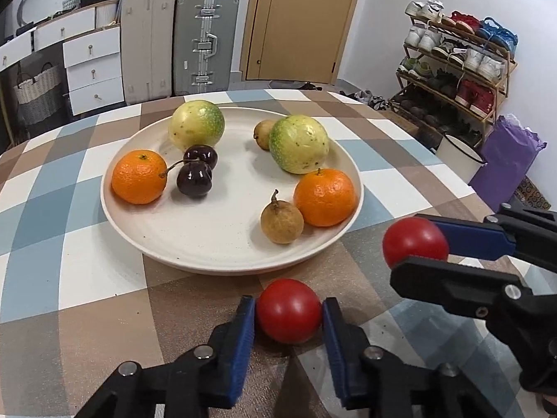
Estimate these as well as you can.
Q: Would the tomato at pixel (287,307) turn out too wide for fingers spreading to 0.06 meters?
[1] No
[2] Yes
A: 1
Q: From the tomato at pixel (287,307) to the plate at pixel (213,233): what is the 3D move in camera-relative left/right, up/down and forward/back?
[1] left: 0.048 meters, down: 0.034 meters and forward: 0.051 meters
[2] right: 0.048 meters, up: 0.034 meters and forward: 0.051 meters
[3] right: 0.048 meters, down: 0.034 meters and forward: 0.051 meters
[4] left: 0.048 meters, up: 0.034 meters and forward: 0.051 meters
A: 4
